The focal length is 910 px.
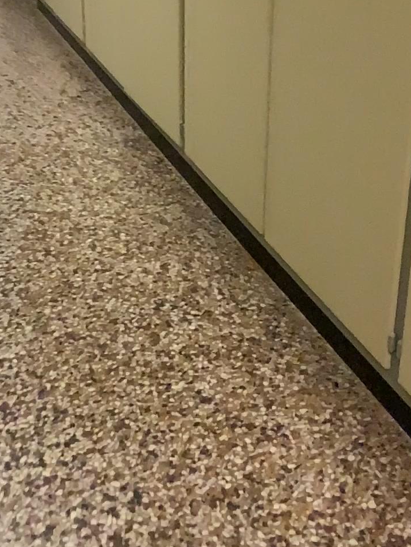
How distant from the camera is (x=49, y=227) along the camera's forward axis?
2.94 m

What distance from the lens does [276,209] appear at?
2.46 meters

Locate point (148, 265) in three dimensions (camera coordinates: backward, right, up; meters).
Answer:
(-2.74, -0.17, 0.02)

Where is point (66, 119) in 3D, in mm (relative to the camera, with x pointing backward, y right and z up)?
(-3708, -576, 635)

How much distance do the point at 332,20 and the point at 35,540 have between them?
1.24 m

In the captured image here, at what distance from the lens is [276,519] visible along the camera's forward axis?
1.90 metres

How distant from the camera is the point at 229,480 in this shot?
6.53ft

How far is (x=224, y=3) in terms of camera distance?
8.22ft

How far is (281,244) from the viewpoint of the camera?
2.48 metres

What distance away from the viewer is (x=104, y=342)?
2402 mm

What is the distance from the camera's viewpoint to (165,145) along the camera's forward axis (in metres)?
3.37

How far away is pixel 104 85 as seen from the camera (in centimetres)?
400

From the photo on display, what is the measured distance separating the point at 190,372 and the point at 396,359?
526 millimetres

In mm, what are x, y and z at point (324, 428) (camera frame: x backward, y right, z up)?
(-2126, 263, -343)
